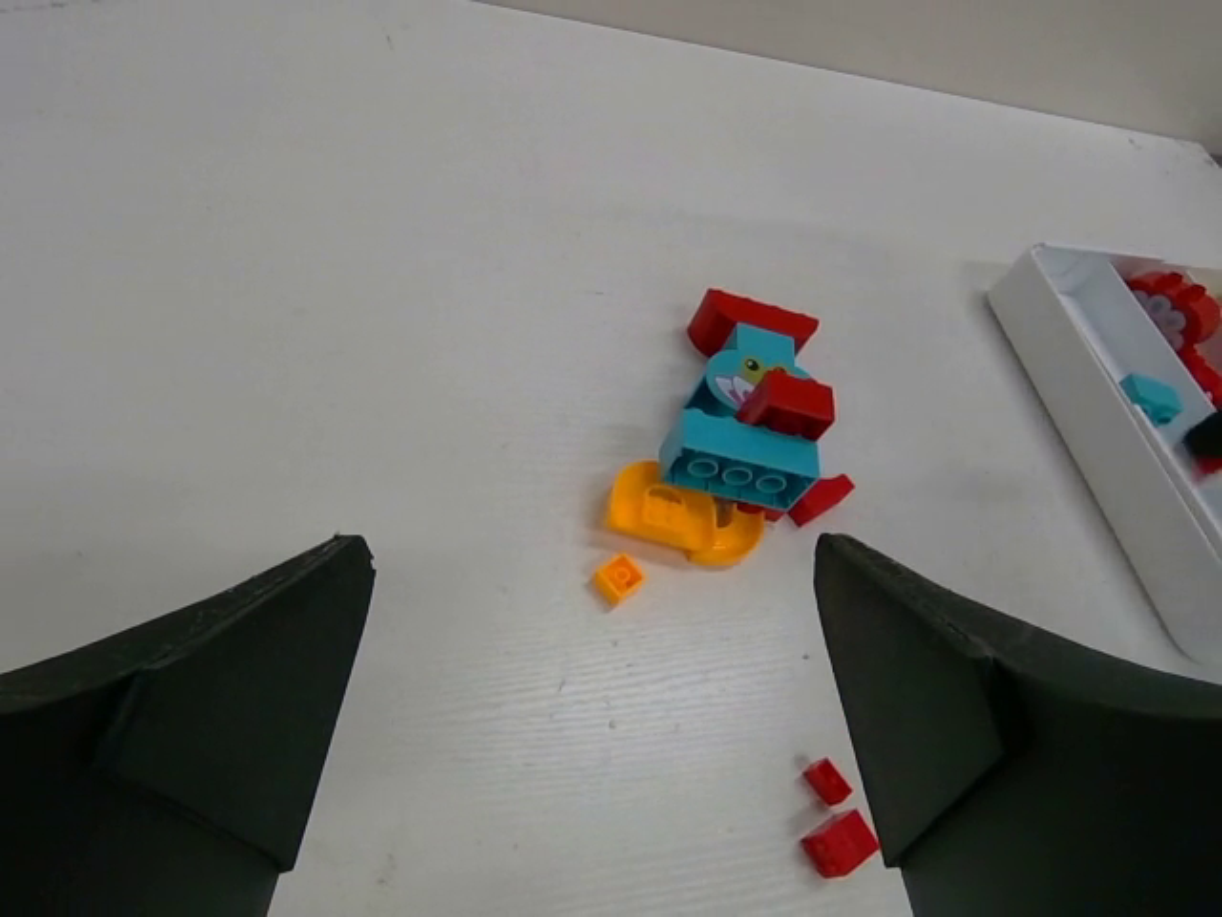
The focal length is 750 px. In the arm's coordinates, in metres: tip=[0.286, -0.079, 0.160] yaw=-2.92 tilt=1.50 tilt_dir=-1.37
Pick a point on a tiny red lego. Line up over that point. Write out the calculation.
Tiny red lego: at (842, 841)
Spot straight below the gripper: (487, 745)
Gap right in the picture ≈ 0.134 m
Gap up in the picture ≈ -0.028 m
Picture right, in the arm's axes = (cos(yaw), sin(yaw)) = (cos(-2.92), sin(-2.92)) = (-0.976, -0.220)
Picture up, in the arm's axes = (-sin(yaw), cos(yaw)) = (0.220, -0.976)
Move = gap right * picture right + gap up * picture up = 0.134 * (-0.976, -0.220) + (-0.028) * (0.220, -0.976) = (-0.137, -0.002) m
Target = tip + move = (0.286, -0.079) + (-0.137, -0.002) = (0.149, -0.081) m
Distance to move = sqrt((-0.137)^2 + (-0.002)^2) = 0.137 m
Lined up already (within 0.02 m)? 0.137 >= 0.02, so no
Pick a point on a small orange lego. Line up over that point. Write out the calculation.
Small orange lego: at (617, 577)
Spot straight below the gripper: (487, 745)
Gap right in the picture ≈ 0.045 m
Gap up in the picture ≈ 0.068 m
Picture right, in the arm's axes = (cos(yaw), sin(yaw)) = (cos(-2.92), sin(-2.92)) = (-0.976, -0.220)
Picture up, in the arm's axes = (-sin(yaw), cos(yaw)) = (0.220, -0.976)
Move = gap right * picture right + gap up * picture up = 0.045 * (-0.976, -0.220) + 0.068 * (0.220, -0.976) = (-0.029, -0.076) m
Target = tip + move = (0.286, -0.079) + (-0.029, -0.076) = (0.257, -0.155) m
Distance to move = sqrt((-0.029)^2 + (-0.076)^2) = 0.081 m
Lined up already (within 0.02 m)? 0.081 >= 0.02, so no
